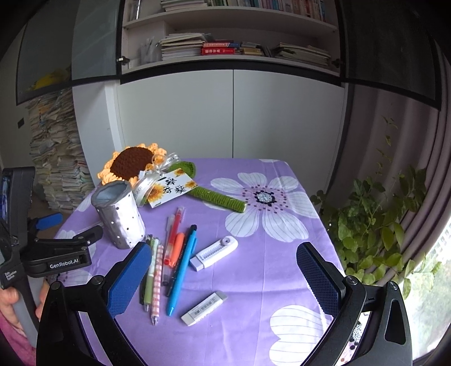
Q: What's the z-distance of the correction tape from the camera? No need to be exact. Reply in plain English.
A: The distance from the camera to the correction tape is 24 cm.
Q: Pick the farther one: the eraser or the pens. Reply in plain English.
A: Of the two, the eraser and the pens, the farther is the pens.
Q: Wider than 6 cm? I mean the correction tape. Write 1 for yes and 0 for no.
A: 0
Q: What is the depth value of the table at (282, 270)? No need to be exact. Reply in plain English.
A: The table lies at roughly 23 cm from the camera.
